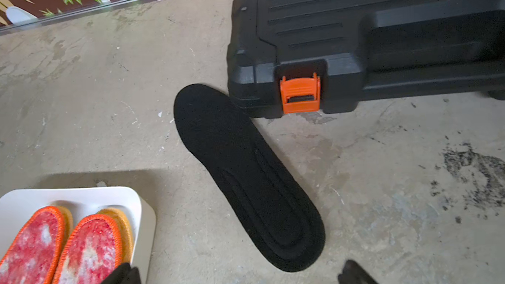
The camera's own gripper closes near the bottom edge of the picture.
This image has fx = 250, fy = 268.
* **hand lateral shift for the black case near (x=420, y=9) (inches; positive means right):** +6.2
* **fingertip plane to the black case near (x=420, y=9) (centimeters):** 17.5
